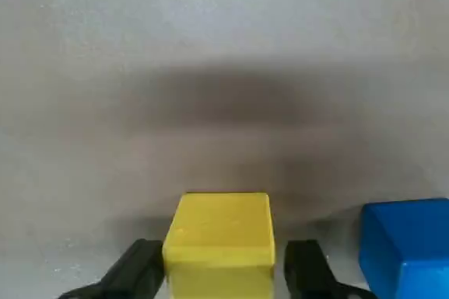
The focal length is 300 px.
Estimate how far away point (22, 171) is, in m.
0.17
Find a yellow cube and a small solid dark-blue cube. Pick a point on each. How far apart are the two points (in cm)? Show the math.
Yellow cube: pixel (219, 248), depth ≈ 12.9 cm
Small solid dark-blue cube: pixel (426, 252), depth ≈ 13.4 cm
Offset in the image plane ≈ 9.3 cm
Depth offset = 13.4 − 12.9 = 0.5 cm
Straight-line distance = √(offset in the image plane² + depth offset²) = √(9.3² + 0.5²) = 9.3 cm
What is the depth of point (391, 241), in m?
0.14
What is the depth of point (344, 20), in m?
0.14
